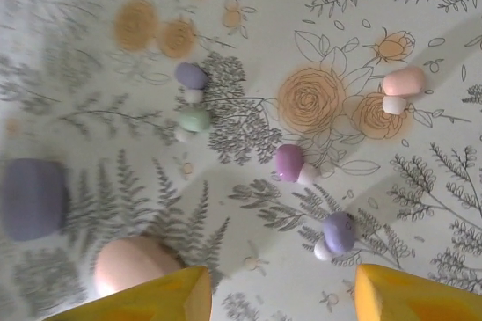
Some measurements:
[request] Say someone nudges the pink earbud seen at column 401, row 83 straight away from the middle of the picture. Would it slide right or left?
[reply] right
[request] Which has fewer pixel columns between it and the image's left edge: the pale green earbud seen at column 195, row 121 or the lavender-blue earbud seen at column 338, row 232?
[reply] the pale green earbud
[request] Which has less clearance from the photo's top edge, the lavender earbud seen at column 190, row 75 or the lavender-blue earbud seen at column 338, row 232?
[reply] the lavender earbud
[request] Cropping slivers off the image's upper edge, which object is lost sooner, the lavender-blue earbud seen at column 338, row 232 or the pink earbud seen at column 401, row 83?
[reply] the pink earbud
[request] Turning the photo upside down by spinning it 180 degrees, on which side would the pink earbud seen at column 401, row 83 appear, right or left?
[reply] left
